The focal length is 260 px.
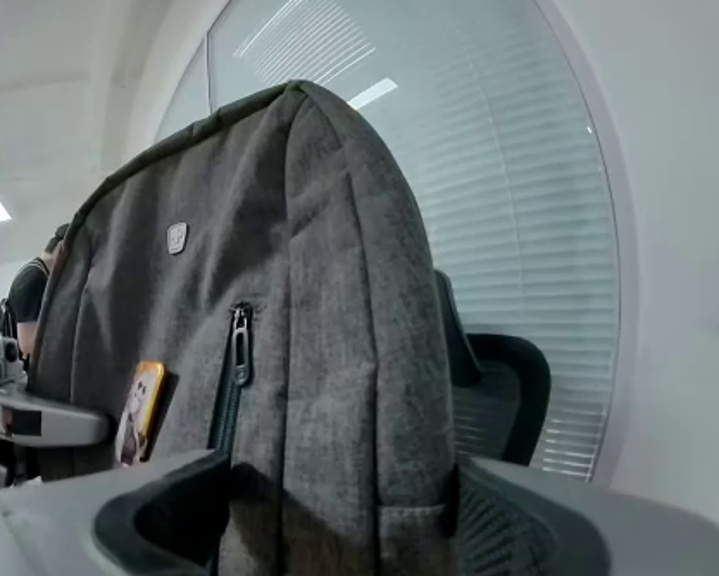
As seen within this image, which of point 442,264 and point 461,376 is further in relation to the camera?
point 442,264

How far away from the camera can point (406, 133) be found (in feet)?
1.62

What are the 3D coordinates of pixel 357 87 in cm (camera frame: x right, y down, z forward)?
(0.3, -46.1, 53.7)

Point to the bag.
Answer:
(300, 371)

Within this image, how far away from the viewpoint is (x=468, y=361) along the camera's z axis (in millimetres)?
319

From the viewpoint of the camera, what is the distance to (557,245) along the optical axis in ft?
1.20

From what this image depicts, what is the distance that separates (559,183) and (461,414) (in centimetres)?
38.0

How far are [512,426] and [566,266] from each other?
25.7 cm

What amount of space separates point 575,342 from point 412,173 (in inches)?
16.30

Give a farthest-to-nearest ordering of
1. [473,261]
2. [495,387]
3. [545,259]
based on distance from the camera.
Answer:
1. [473,261]
2. [545,259]
3. [495,387]

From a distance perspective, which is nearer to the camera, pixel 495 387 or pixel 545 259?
pixel 495 387

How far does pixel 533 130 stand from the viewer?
35.9 centimetres

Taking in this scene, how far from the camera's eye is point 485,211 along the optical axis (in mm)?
428

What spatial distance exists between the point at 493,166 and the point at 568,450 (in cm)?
52.1

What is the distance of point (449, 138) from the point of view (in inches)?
17.53

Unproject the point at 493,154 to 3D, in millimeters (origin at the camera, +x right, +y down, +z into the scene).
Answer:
(226, -229, 405)

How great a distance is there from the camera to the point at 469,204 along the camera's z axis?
0.44 m

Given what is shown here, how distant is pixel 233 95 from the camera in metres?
0.85
